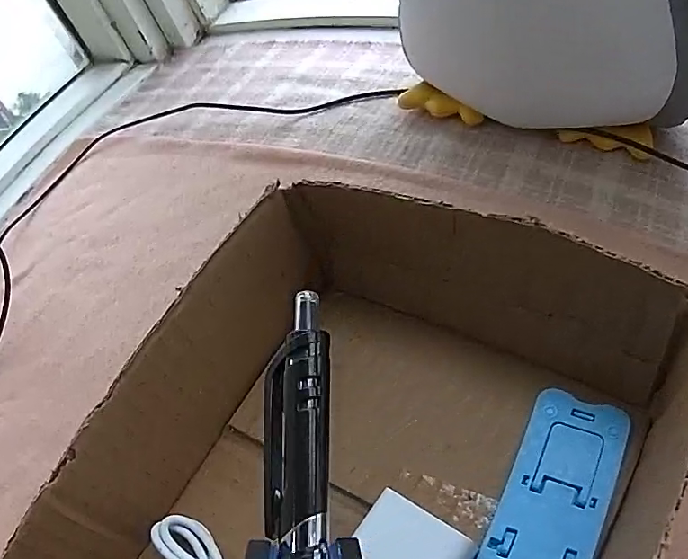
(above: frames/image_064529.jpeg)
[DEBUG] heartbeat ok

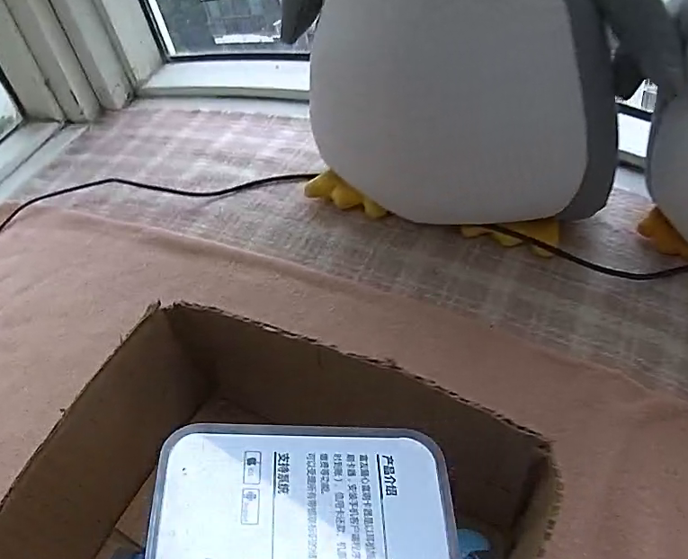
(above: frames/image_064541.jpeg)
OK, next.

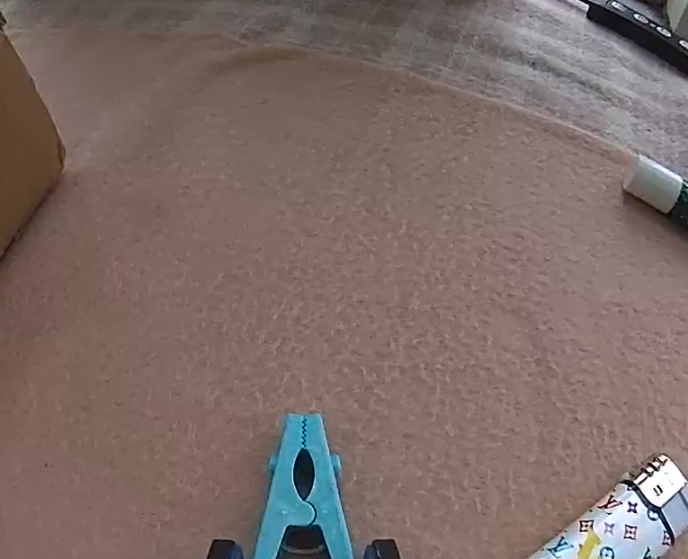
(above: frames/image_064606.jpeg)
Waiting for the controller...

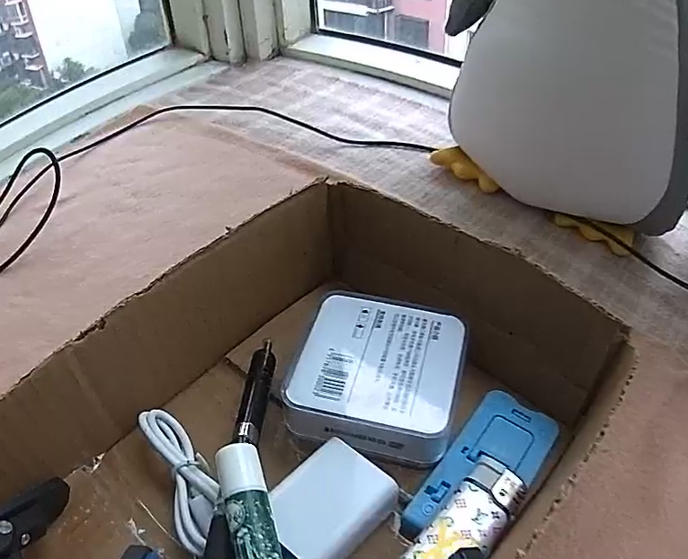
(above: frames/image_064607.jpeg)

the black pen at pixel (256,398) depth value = 0.224m
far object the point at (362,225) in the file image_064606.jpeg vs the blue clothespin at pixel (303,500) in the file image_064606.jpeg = The point at (362,225) in the file image_064606.jpeg
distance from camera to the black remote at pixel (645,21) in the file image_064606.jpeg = 0.255m
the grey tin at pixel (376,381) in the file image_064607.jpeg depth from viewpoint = 0.218m
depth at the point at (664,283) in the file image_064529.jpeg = 0.146m
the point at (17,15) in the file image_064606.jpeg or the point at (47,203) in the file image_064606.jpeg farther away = The point at (17,15) in the file image_064606.jpeg
